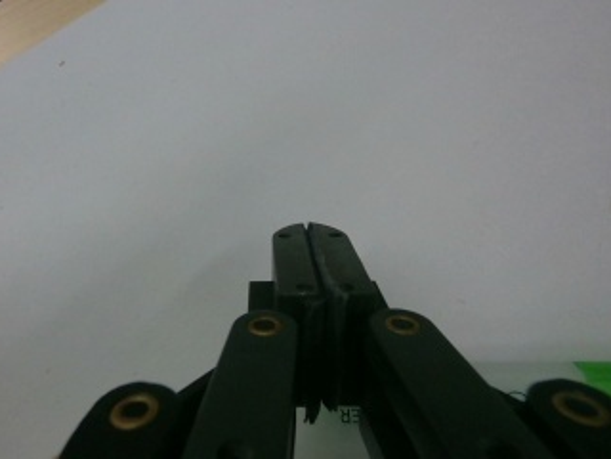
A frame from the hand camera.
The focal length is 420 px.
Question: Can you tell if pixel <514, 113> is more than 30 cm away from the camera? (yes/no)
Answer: no

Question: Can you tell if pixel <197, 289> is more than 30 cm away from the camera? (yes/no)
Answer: no

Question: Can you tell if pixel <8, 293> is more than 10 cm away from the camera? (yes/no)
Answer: yes

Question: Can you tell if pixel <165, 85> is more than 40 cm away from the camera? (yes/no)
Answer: no

